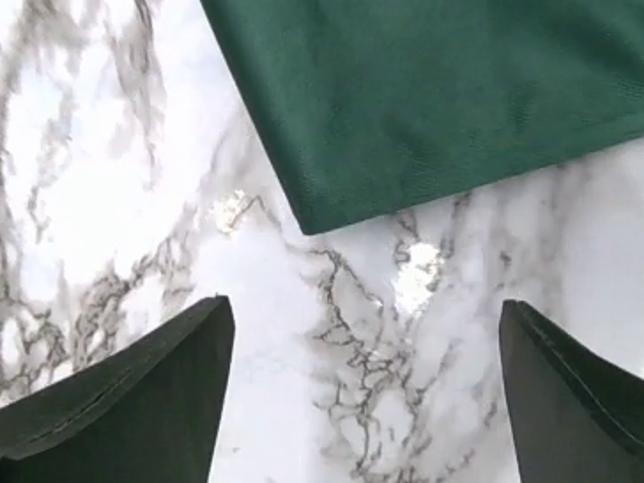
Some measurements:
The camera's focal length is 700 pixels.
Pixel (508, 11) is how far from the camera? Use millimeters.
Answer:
around 166 mm
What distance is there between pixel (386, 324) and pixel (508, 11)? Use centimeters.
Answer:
around 9.7 cm
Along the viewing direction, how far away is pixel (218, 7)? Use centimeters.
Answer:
around 18.6 cm
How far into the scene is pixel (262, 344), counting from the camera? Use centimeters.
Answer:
around 22.9 cm
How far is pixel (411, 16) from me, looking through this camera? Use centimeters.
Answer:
around 17.5 cm
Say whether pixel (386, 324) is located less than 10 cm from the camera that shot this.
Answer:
no
